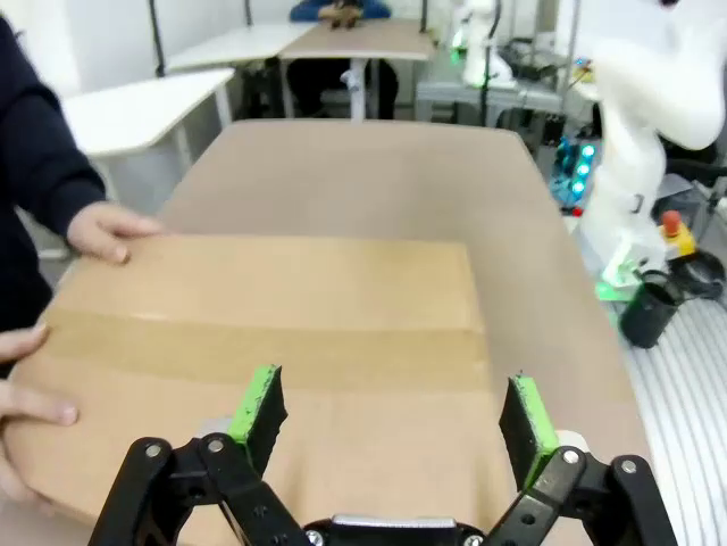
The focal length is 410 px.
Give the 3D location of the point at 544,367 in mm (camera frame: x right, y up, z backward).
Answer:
(174, -85, -365)

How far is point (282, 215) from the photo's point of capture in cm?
54.2

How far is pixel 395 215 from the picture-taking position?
539 mm

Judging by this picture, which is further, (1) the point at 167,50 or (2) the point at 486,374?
(1) the point at 167,50

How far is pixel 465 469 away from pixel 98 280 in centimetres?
32.0

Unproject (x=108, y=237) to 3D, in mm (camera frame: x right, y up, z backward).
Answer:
(-235, 39, -328)

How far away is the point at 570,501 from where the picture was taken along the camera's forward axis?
8.8cm

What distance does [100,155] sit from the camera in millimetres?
776

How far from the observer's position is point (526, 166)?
2.140 feet

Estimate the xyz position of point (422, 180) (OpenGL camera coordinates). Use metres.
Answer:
(0.087, 0.149, -0.606)

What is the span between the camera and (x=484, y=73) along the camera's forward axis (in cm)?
137.4

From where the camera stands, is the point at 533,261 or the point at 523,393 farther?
the point at 533,261

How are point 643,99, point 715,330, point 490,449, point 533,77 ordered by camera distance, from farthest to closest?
point 533,77 > point 715,330 > point 643,99 > point 490,449

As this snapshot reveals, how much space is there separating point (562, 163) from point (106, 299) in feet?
6.51

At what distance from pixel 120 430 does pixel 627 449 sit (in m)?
0.40

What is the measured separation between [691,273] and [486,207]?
496mm

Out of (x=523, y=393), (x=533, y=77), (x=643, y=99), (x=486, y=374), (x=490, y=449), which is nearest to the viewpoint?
(x=523, y=393)

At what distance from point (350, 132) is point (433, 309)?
553mm

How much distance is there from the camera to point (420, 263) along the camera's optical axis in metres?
0.31

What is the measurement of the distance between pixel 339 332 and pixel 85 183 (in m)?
0.34

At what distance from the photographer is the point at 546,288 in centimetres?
44.3

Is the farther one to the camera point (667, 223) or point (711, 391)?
point (667, 223)

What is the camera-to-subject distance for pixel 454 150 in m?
0.68
